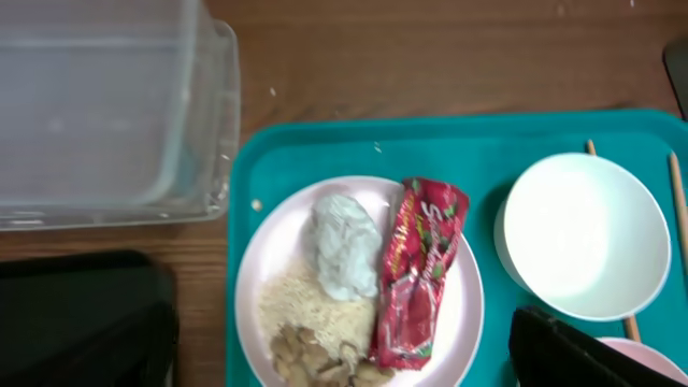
Operator: Where does the plate near [267, 249] sit laterally compared with the fingertips? Round it.
Robot: 6 cm left, approximately.
Operator: how much further does the gripper need to advance to be level with the foil ball near [346, 246]
Round it.
Robot: 15 cm.
